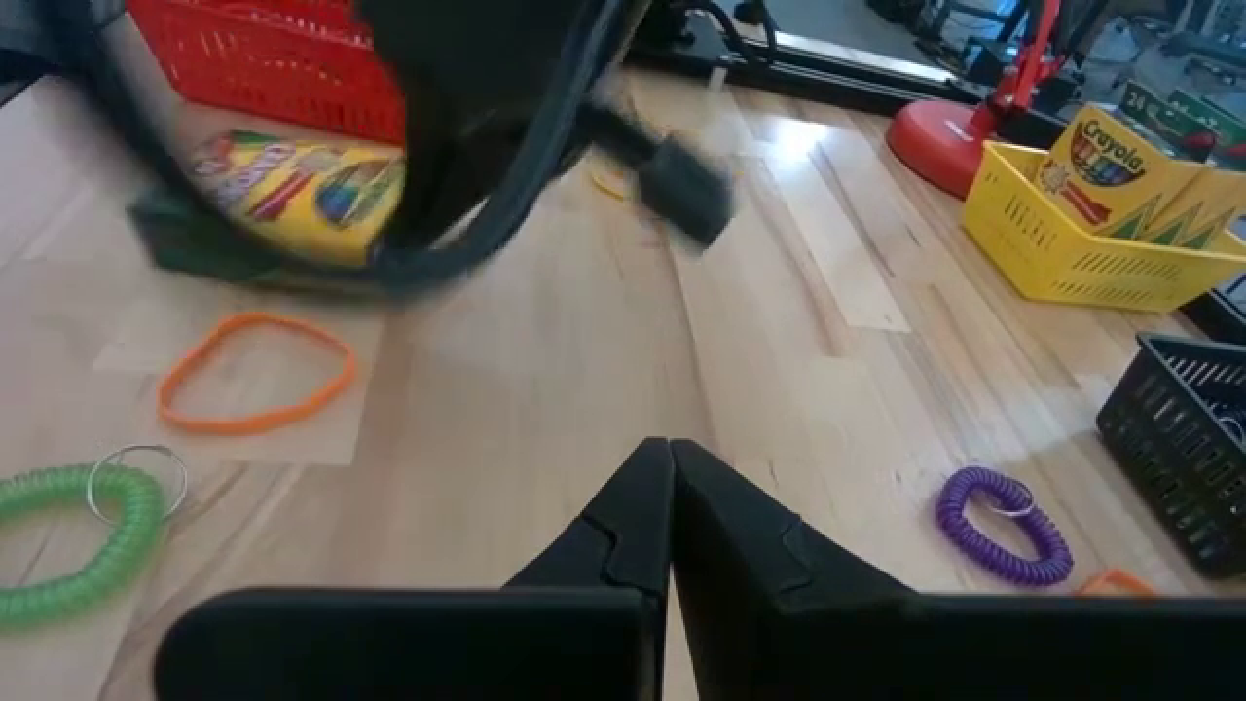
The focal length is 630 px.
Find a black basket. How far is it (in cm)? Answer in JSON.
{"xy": [1171, 435], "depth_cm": 28.0}
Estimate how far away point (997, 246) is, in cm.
42.0
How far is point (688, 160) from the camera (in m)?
0.198
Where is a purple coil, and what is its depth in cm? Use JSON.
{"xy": [1032, 573], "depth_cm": 24.2}
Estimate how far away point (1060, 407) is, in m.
0.332
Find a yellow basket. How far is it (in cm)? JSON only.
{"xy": [1065, 265], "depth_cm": 37.8}
